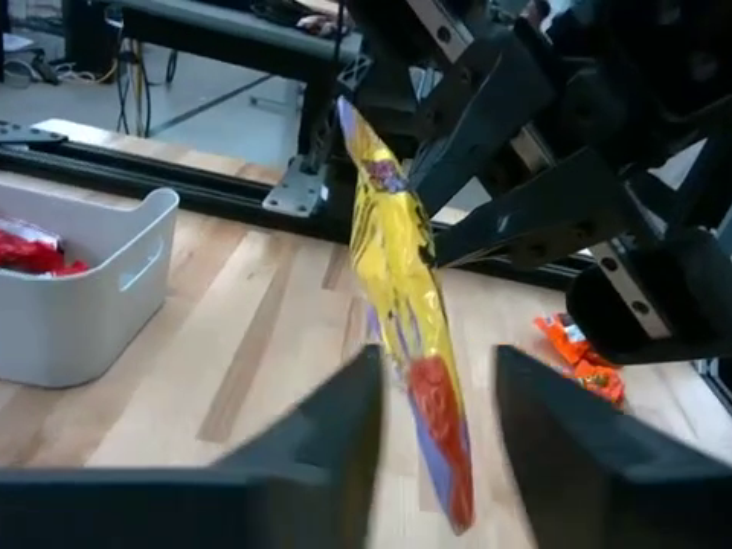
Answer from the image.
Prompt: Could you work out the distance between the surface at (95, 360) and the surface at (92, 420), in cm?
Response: About 3.5 cm

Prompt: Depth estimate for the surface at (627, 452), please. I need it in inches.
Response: About 2.3 in

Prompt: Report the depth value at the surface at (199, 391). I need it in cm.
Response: About 31.3 cm

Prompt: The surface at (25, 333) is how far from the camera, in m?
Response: About 0.268 m

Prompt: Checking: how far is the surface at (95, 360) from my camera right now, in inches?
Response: About 11.7 in

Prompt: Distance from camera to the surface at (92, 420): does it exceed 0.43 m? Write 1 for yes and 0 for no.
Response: 0

